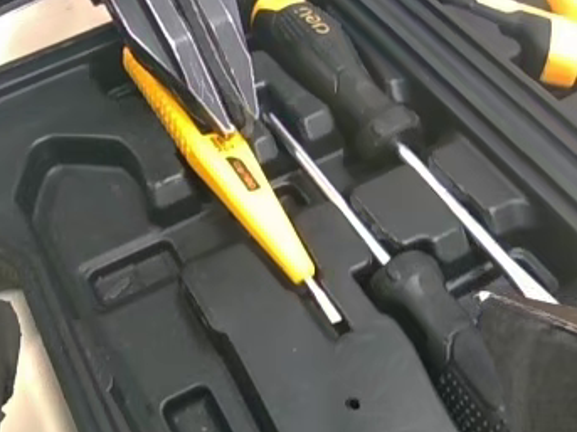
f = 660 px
**So how far away from us is the spot at 507,392 in this picture?
A: 0.213 m B: 0.046 m C: 0.099 m D: 0.458 m**
C

**Find the depth of the spot at 478,231.
A: 0.119 m B: 0.189 m**
B

**Along the viewing direction, how far away is the spot at 254,399?
A: 0.158 m B: 0.053 m C: 0.091 m D: 0.031 m**
A

**Find the real distance, not the image one, between the spot at 423,125 and the spot at 507,392.
A: 0.287 m B: 0.133 m C: 0.623 m**
B

**Which one is farther, camera-wise: the spot at 392,189 or the spot at 291,7?
A: the spot at 291,7 B: the spot at 392,189**
A

